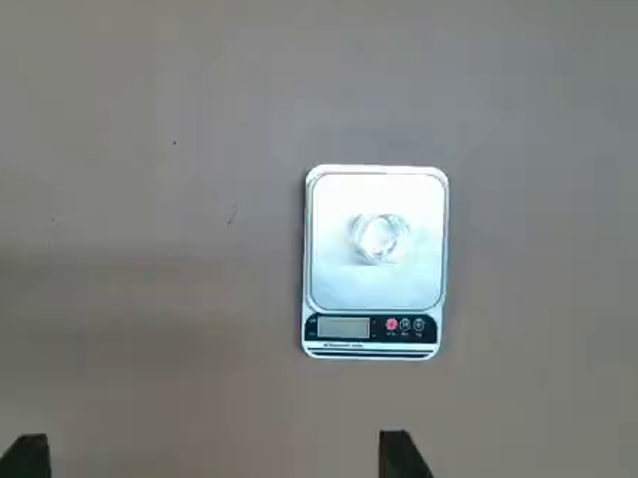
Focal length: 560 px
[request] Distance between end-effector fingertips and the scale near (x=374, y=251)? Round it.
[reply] 17 in
